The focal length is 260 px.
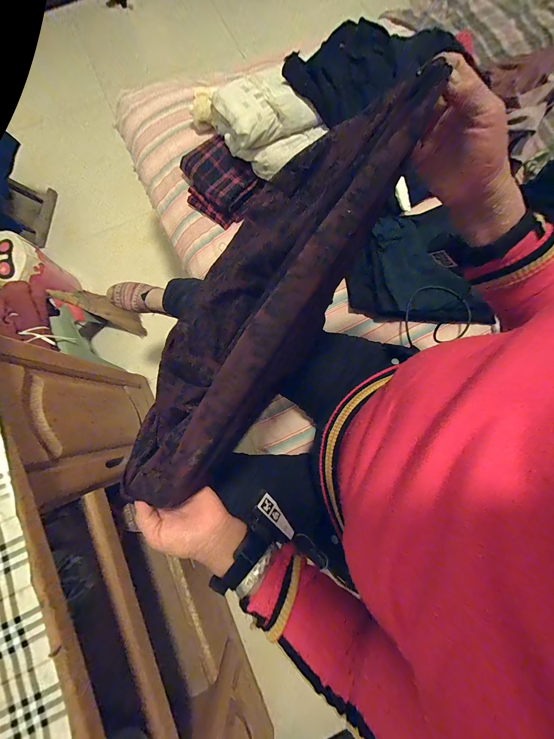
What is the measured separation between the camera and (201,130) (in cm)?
69.2

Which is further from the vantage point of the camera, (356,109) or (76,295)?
(76,295)

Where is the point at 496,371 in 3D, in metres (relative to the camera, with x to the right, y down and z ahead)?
(0.177, 0.001, 0.208)

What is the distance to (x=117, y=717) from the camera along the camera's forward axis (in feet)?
1.50

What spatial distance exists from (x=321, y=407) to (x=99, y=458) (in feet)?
1.89

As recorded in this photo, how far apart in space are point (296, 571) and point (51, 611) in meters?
0.36

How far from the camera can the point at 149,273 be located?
1.33 meters

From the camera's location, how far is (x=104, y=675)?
47.4cm

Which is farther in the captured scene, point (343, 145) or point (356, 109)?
point (356, 109)

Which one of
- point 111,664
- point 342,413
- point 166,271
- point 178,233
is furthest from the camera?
point 166,271

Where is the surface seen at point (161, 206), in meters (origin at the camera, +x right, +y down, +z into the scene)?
(-0.321, -0.454, 0.718)

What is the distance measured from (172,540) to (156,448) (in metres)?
0.10

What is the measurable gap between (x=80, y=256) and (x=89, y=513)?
1.35 m

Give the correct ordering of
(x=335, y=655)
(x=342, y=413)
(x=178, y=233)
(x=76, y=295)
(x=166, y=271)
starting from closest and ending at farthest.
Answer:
(x=335, y=655) → (x=342, y=413) → (x=178, y=233) → (x=76, y=295) → (x=166, y=271)

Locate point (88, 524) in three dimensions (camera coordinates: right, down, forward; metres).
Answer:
(-0.415, 0.341, 0.568)

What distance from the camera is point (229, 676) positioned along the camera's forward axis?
75.1 cm

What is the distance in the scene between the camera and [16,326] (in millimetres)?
809

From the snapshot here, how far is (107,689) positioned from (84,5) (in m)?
3.17

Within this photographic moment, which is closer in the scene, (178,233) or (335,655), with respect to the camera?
(335,655)

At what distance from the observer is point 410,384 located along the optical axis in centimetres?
26.6

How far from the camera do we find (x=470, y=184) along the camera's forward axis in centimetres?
27.2

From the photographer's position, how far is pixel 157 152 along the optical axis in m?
0.69

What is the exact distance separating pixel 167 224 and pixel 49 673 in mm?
893
